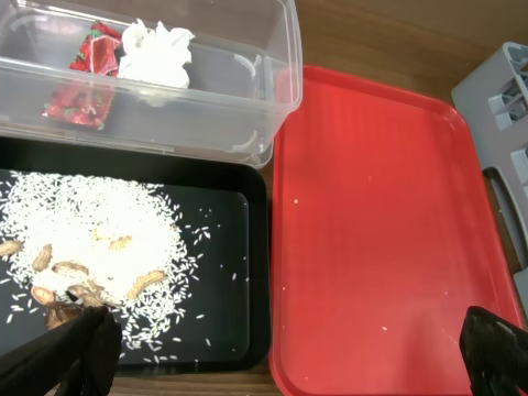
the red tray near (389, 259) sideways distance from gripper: Right: 11.1 centimetres.
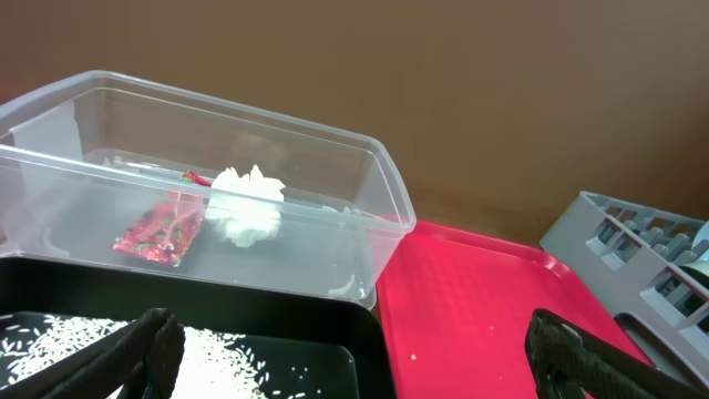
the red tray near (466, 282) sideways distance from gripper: Right: 13.0 centimetres.
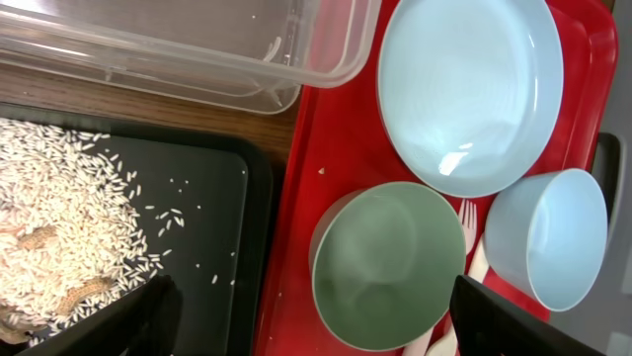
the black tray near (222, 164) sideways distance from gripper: Left: 6.3 centimetres.
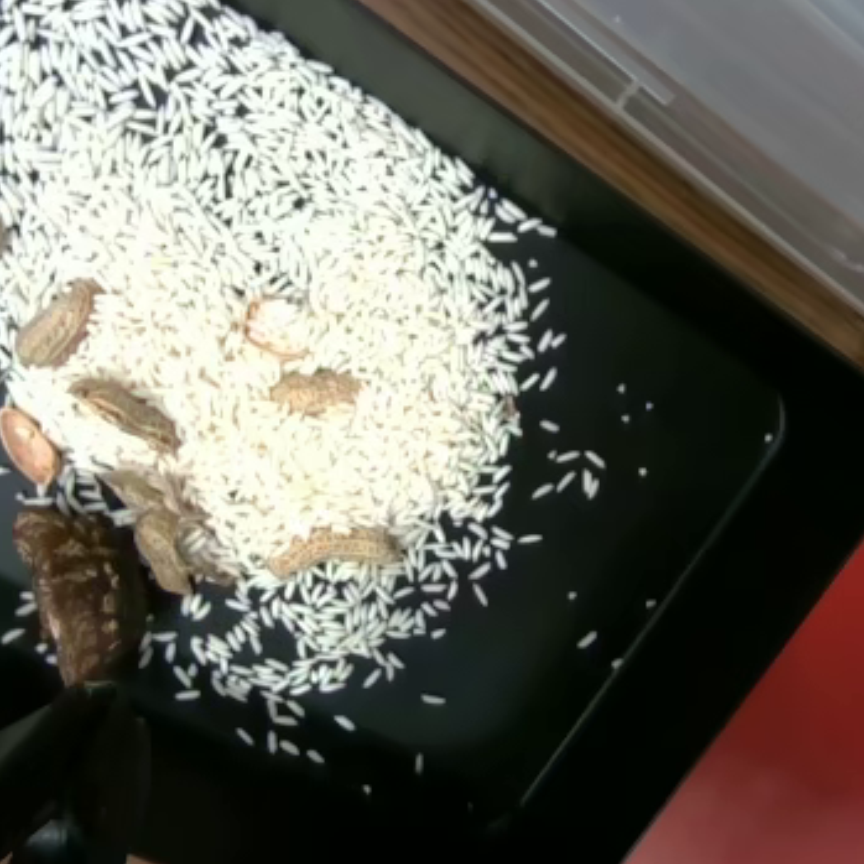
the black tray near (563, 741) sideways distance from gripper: Right: 1.1 centimetres.
